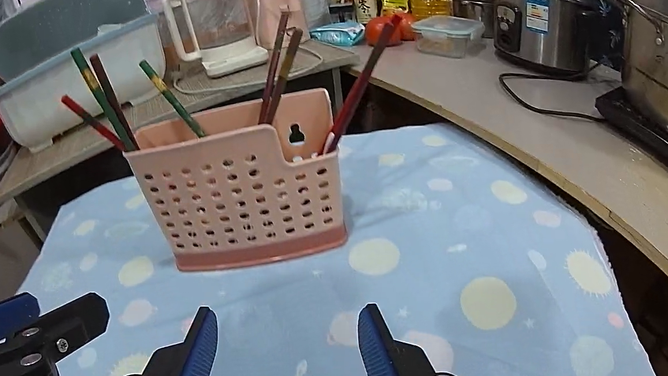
[request] Teleop here, how wide is the pink perforated utensil holder so I can set the jaws?
[reply] 7.1 inches
[request] Which is nearer in depth, the pink perforated utensil holder or the red chopstick at 88,119?
[reply] the red chopstick
